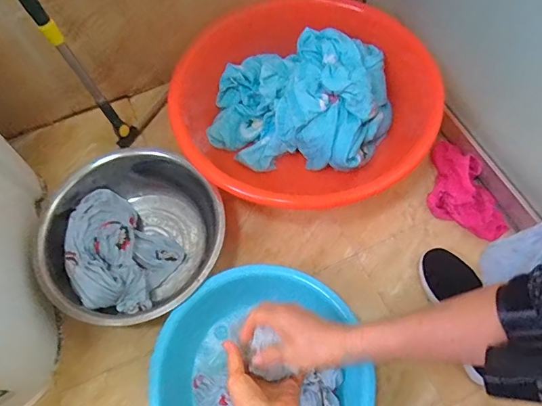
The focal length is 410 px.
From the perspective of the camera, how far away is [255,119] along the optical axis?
94.8 centimetres

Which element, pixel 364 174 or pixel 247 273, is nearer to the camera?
pixel 247 273

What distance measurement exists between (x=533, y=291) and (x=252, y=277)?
0.47 m

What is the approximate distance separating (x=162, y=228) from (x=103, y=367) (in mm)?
280

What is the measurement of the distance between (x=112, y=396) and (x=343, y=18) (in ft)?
2.96

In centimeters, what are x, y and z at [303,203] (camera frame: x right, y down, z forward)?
(5.7, 0.1, 71.6)

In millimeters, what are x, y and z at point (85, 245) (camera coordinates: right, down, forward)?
(-346, 80, 774)

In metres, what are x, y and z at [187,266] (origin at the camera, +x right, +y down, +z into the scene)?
(-0.169, 0.129, 0.834)

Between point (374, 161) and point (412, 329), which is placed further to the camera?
point (374, 161)

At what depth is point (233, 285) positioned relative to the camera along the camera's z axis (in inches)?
28.14

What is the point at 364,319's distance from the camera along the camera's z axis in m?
0.80

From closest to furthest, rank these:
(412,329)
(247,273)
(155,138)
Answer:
(412,329)
(247,273)
(155,138)

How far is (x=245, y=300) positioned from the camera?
0.72 meters

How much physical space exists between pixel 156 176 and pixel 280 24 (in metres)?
0.45

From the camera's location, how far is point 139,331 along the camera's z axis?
76.6cm

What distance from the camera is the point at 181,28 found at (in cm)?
92.8

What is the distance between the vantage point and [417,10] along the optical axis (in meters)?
0.94

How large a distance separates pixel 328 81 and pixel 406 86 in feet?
0.62

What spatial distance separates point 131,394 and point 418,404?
50.1 cm

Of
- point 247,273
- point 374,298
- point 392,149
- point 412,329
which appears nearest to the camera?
point 412,329

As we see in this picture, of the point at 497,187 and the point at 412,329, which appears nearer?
the point at 412,329

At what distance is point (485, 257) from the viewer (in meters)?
0.58

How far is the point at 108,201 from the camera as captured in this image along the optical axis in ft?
2.76
